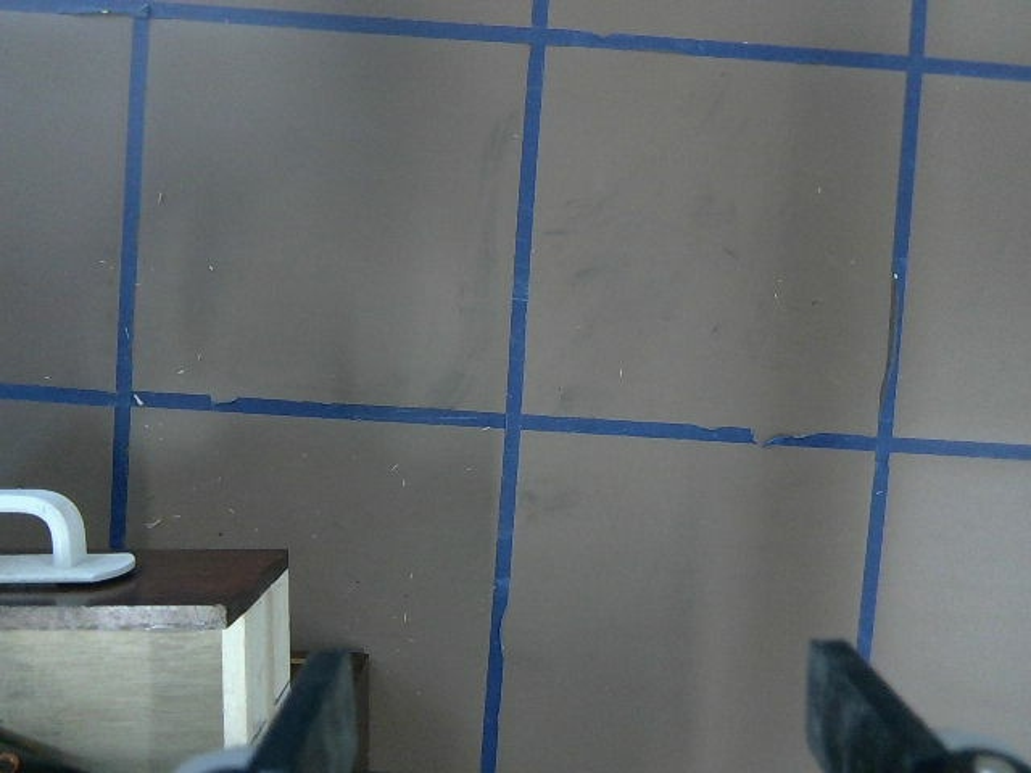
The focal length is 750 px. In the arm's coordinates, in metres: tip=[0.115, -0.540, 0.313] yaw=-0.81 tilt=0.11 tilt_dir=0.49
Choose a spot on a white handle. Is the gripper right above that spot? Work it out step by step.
White handle: at (49, 506)
Spot straight below the gripper: (528, 482)
Gap right in the image ≈ -0.225 m
Gap up in the image ≈ 0.009 m, ignoring height (the point only appears below the landing spot because of the viewpoint)
Image right, in the arm's axes = (cos(yaw), sin(yaw)) = (cos(-0.81), sin(-0.81)) = (0.689, -0.724)
Image up, in the arm's axes = (-sin(yaw), cos(yaw)) = (0.724, 0.689)
Move = gap right × image right + gap up × image up = -0.225 × (0.689, -0.724) + 0.009 × (0.724, 0.689) = (-0.149, 0.169) m
Goal = tip + move = (0.115, -0.540) + (-0.149, 0.169) = (-0.034, -0.371) m
Distance to move = √((-0.149)² + 0.169²) = 0.225 m
Lined up (within 0.02 m)? 0.225 ≥ 0.02, so no
